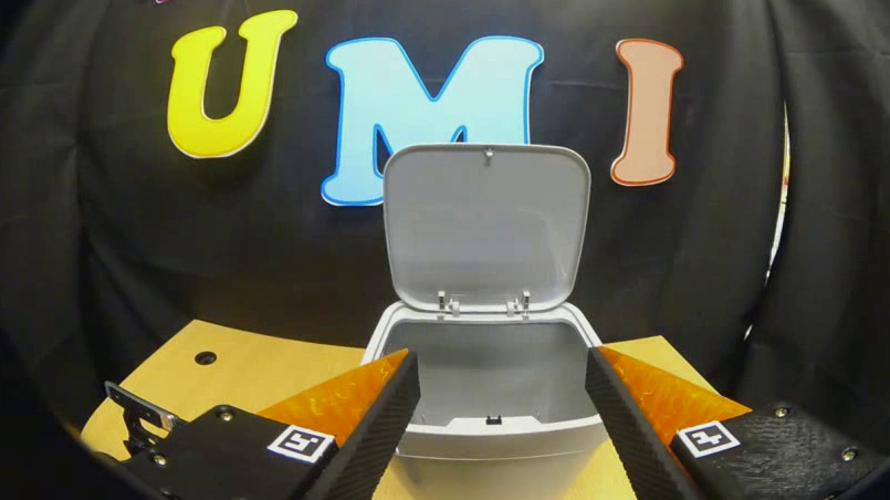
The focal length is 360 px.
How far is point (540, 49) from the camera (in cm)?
51.2
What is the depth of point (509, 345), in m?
0.365
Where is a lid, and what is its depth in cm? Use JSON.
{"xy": [483, 200], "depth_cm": 31.1}
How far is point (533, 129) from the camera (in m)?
0.533
